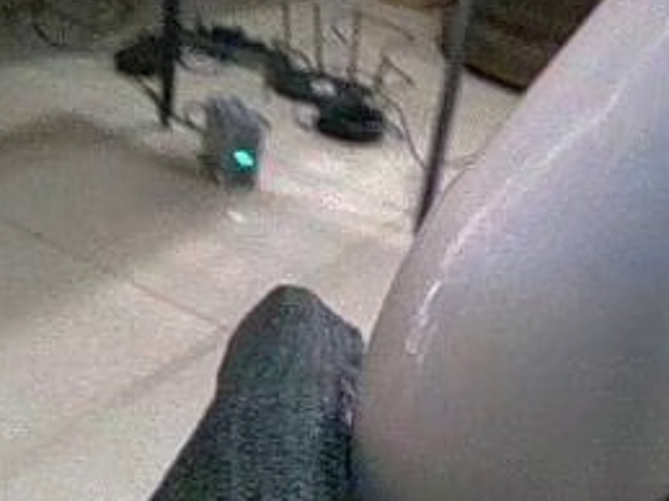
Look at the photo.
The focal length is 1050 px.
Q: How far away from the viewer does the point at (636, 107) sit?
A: About 6.1 centimetres.
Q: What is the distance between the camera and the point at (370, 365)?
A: Roughly 7.2 centimetres.
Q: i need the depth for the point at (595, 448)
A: Roughly 6.2 centimetres.
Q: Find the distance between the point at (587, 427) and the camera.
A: It's 6.2 centimetres away.
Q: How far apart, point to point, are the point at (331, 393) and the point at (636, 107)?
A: About 3.0 centimetres apart.
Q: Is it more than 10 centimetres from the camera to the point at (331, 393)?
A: no
